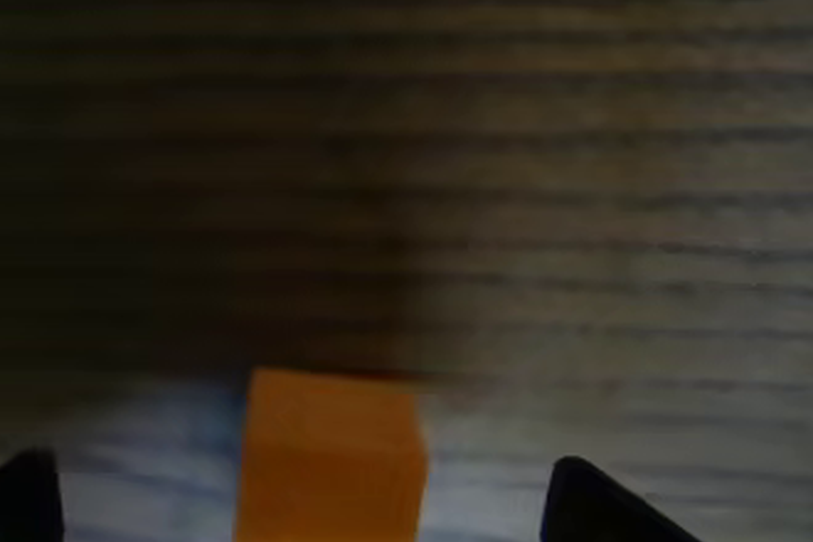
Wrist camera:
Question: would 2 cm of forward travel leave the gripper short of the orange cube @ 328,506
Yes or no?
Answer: No.

